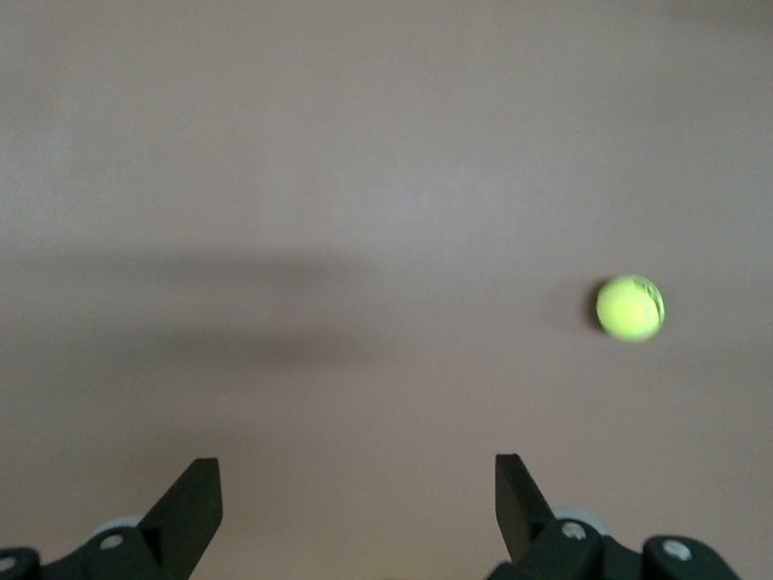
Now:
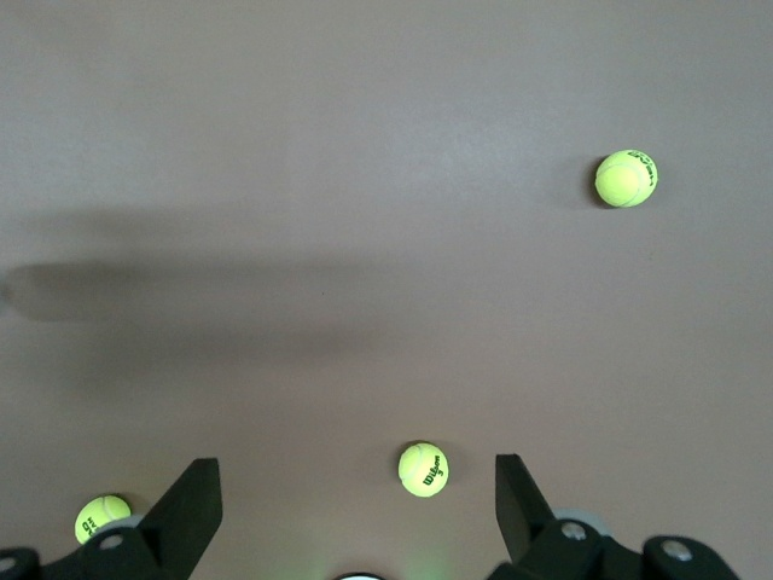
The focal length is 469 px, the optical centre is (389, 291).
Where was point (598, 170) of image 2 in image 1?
[599, 294]
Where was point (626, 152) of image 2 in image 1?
[631, 280]
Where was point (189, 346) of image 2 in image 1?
[120, 469]
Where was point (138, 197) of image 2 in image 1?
[69, 294]
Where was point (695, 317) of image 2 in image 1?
[693, 449]
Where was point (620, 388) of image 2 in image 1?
[613, 524]
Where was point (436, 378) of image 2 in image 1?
[412, 511]
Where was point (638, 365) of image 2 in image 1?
[633, 499]
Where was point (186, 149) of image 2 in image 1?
[133, 243]
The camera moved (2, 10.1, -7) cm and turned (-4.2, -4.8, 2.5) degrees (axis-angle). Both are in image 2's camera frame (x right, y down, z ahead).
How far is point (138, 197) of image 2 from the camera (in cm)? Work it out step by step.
In image 1: (69, 294)
Lens distortion: small
Without the rotation = (69, 294) rotated by (4.2, 4.8, -2.5) degrees = (123, 273)
Shift in y = 273 - 197 = 76 px
Pixels from centre = 273 - 291 = -18 px
Depth = (focal length * move down - pixels from centre * move ahead) / shift = (469 * 10.1 - (-18) * (-7)) / 76 = (4736.9 - 126) / 76 = 4610.9 / 76 = 60.7 cm
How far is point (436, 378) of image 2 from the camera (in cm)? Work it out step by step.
In image 1: (412, 511)
Lens distortion: small
Without the rotation = (412, 511) rotated by (4.2, 4.8, -2.5) degrees = (459, 470)
Shift in y = 470 - 378 = 92 px
Pixels from centre = 470 - 291 = 179 px
Depth = (focal length * move down - pixels from centre * move ahead) / shift = (469 * 10.1 - 179 * (-7)) / 92 = (4736.9 - (-1253)) / 92 = 5989.9 / 92 = 65.1 cm
